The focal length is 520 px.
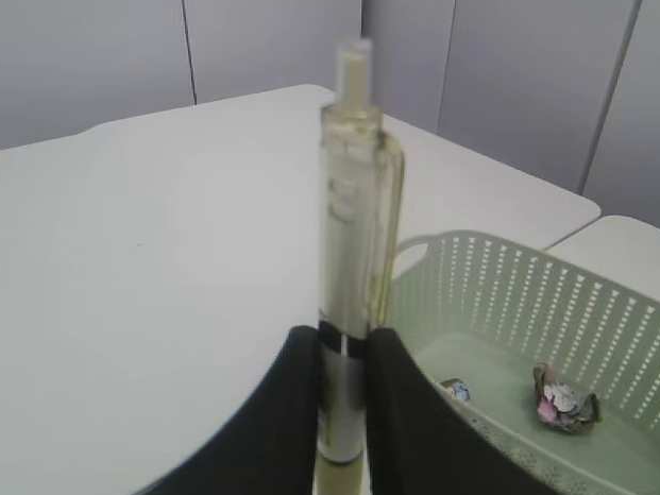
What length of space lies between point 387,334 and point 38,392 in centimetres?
34.6

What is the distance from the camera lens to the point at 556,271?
0.369 meters

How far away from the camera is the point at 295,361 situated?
0.101 meters

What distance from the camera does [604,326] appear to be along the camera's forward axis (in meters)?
0.358

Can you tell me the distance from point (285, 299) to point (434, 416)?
385mm

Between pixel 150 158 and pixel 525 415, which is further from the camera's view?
pixel 150 158

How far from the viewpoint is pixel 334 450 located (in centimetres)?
11.9

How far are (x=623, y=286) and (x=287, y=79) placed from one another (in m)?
0.856

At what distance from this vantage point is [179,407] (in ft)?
1.199

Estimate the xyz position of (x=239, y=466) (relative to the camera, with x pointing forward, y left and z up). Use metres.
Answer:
(0.069, 0.012, -0.028)

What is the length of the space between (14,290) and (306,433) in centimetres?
46.9

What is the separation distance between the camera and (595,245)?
21.72 inches

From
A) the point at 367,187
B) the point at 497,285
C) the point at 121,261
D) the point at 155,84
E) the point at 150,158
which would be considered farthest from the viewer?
the point at 155,84

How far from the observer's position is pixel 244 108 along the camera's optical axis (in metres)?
0.869

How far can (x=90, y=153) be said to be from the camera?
70.6cm

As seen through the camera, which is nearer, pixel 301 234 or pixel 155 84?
pixel 301 234

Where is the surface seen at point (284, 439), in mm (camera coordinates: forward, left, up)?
(76, 7, -27)

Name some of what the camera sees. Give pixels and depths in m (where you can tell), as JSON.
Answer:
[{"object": "clear yellowish pen", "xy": [353, 205]}, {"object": "green basket", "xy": [588, 310], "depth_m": 0.362}]
